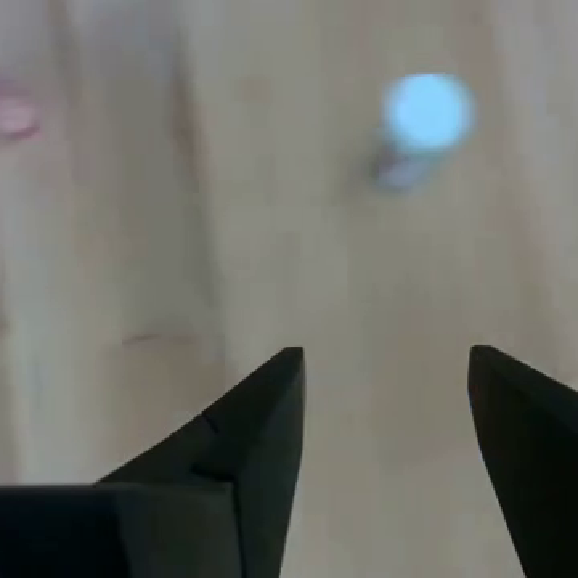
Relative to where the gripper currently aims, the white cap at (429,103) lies 0.6 inches right and 2.0 inches up.
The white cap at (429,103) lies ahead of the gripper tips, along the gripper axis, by 3.5 inches.
